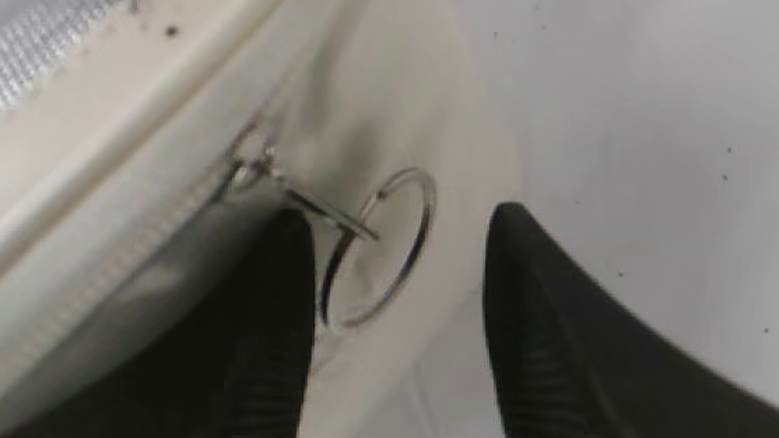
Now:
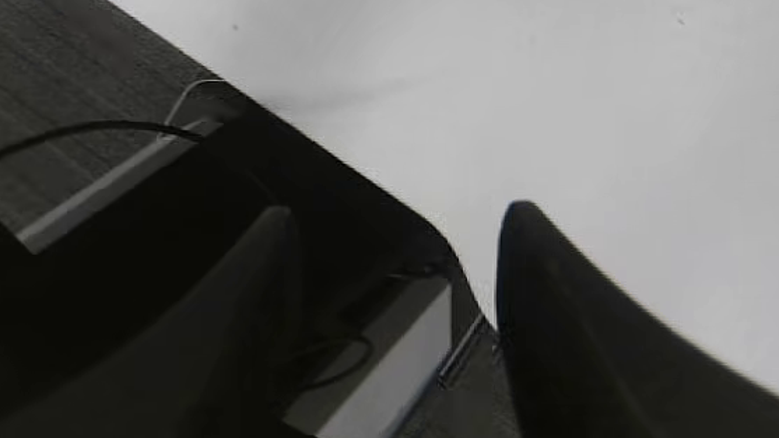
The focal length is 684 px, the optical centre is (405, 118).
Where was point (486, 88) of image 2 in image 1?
out of view
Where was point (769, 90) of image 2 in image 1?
out of view
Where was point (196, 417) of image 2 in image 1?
on the gripper
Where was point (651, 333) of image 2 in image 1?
on the gripper
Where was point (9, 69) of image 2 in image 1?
out of view
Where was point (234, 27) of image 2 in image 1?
out of view
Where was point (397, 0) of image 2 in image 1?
out of view
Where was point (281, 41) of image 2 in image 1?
out of view
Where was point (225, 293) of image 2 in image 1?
on the gripper
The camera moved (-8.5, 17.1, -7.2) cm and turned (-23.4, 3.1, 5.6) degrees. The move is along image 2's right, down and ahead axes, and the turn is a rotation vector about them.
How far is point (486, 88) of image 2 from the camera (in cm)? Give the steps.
Match in image 1: out of view, so can't triangulate
Depth ≈ 29.1 cm
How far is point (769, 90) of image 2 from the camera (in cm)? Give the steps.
Match in image 1: out of view, so can't triangulate
Depth ≈ 25.9 cm
